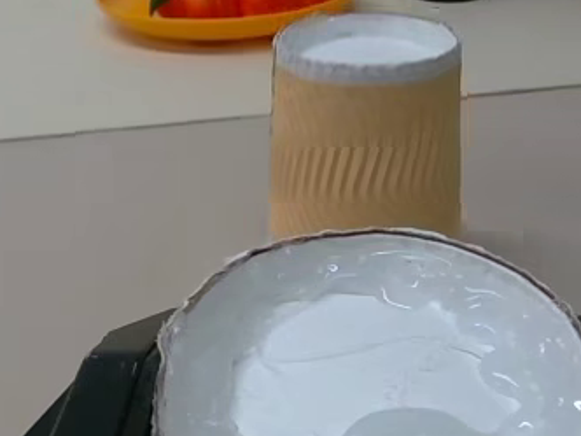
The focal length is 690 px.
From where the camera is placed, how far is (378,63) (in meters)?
0.184

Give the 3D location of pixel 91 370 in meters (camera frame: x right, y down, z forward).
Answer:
(-0.022, 0.017, 0.074)

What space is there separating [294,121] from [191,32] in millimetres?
279

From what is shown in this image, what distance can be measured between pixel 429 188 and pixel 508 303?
119mm

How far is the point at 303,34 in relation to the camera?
20.6cm

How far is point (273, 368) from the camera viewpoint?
7.6cm

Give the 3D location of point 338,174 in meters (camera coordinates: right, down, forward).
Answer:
(0.013, -0.012, 0.192)

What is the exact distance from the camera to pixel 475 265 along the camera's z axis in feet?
0.281

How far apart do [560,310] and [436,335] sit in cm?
1.5

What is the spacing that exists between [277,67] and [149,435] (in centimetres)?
14.8

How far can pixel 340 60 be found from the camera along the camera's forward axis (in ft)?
0.613

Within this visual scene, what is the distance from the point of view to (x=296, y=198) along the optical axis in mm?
202

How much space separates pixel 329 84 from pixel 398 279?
108 millimetres

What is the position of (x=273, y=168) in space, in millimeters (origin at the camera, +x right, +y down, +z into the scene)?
(-5, -14, 213)

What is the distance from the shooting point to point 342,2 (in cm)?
48.7

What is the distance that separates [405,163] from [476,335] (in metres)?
0.116

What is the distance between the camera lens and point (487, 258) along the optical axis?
0.086 metres

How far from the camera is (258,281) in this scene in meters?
0.087

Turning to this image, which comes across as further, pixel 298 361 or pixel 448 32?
pixel 448 32

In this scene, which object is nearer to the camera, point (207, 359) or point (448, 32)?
point (207, 359)
